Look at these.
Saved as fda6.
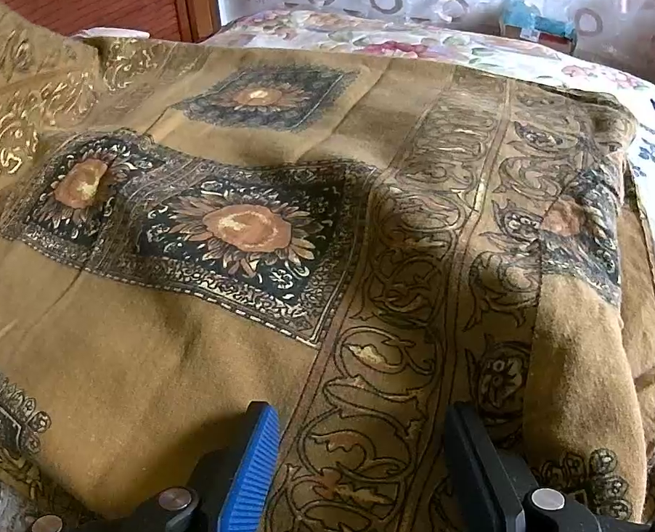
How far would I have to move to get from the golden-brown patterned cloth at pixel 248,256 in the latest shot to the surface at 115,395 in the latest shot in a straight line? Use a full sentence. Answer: The Euclidean distance from the golden-brown patterned cloth at pixel 248,256 in the latest shot to the surface at 115,395 in the latest shot measures 7 cm.
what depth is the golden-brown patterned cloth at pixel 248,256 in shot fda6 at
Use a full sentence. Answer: In camera coordinates, the golden-brown patterned cloth at pixel 248,256 in shot fda6 has a depth of 17 cm.
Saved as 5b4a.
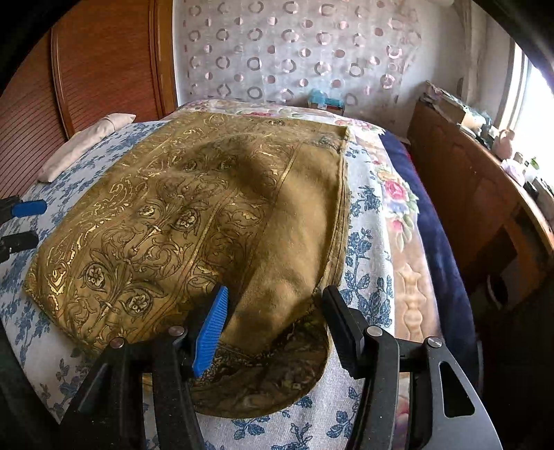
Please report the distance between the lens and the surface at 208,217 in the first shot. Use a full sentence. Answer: The surface at 208,217 in the first shot sits 19 cm from the camera.
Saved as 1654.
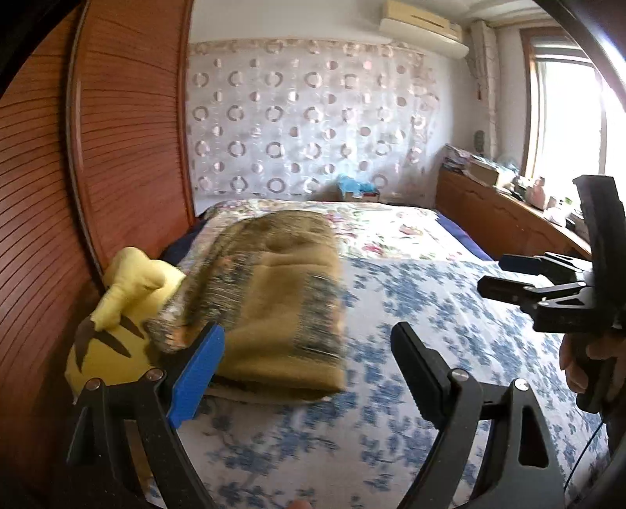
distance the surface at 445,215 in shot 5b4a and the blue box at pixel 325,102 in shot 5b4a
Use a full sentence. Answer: The surface at 445,215 in shot 5b4a and the blue box at pixel 325,102 in shot 5b4a sit about 129 cm from each other.
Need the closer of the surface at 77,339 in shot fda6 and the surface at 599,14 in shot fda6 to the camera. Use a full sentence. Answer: Between the surface at 77,339 in shot fda6 and the surface at 599,14 in shot fda6, the one that comes first in depth is the surface at 77,339 in shot fda6.
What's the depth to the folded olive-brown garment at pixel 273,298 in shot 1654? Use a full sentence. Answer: The depth of the folded olive-brown garment at pixel 273,298 in shot 1654 is 21 cm.
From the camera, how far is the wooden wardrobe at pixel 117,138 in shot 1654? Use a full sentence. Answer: The wooden wardrobe at pixel 117,138 in shot 1654 sits 47 cm from the camera.
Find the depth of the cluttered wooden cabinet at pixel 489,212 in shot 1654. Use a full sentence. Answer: The z-distance from the camera to the cluttered wooden cabinet at pixel 489,212 in shot 1654 is 136 cm.
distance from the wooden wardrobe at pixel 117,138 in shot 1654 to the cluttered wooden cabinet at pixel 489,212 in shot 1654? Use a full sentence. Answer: The straight-line distance between the wooden wardrobe at pixel 117,138 in shot 1654 and the cluttered wooden cabinet at pixel 489,212 in shot 1654 is 207 cm.
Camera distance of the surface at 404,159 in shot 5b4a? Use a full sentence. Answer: The estimated depth of the surface at 404,159 in shot 5b4a from the camera is 94 cm.
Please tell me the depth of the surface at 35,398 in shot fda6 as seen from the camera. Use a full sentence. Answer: The camera sees the surface at 35,398 in shot fda6 at a depth of 12 cm.
